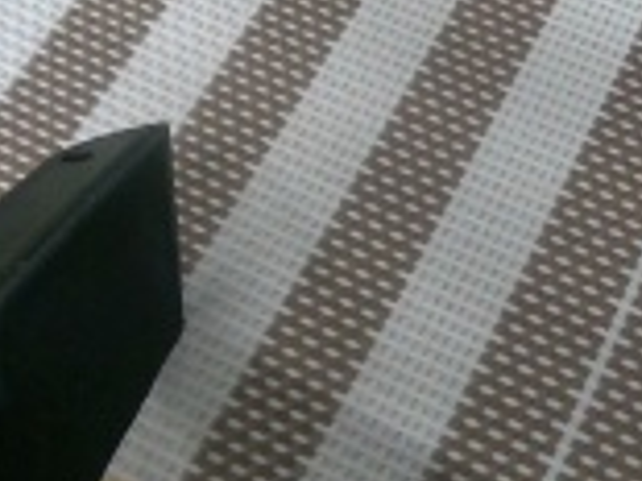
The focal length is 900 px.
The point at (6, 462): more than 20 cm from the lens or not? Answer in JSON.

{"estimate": false}

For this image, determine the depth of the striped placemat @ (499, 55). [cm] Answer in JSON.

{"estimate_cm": 11.0}

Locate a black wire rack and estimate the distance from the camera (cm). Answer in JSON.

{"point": null, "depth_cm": null}

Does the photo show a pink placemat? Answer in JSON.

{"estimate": false}

